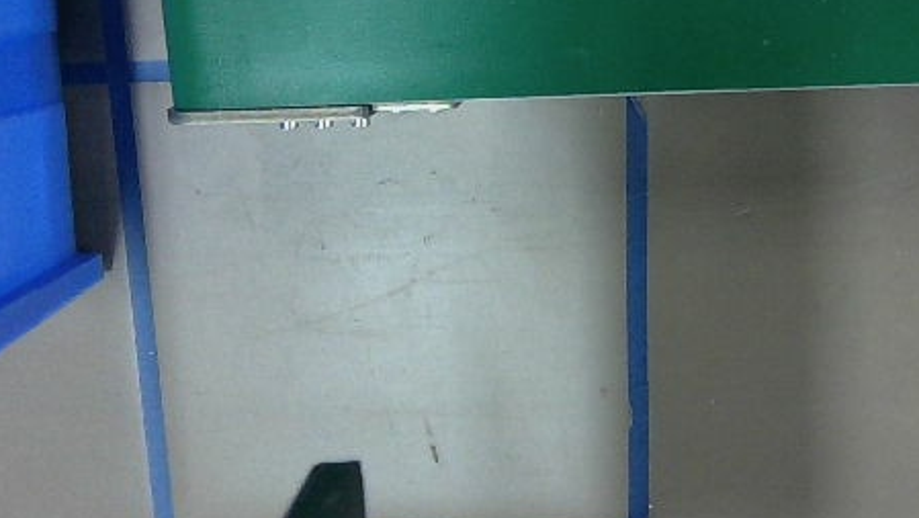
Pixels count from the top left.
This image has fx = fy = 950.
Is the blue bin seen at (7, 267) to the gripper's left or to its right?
left
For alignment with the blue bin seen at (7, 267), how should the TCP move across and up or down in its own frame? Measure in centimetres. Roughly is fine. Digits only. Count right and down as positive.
[-25, 2]
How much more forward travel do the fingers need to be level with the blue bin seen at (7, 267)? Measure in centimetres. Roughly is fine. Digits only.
23
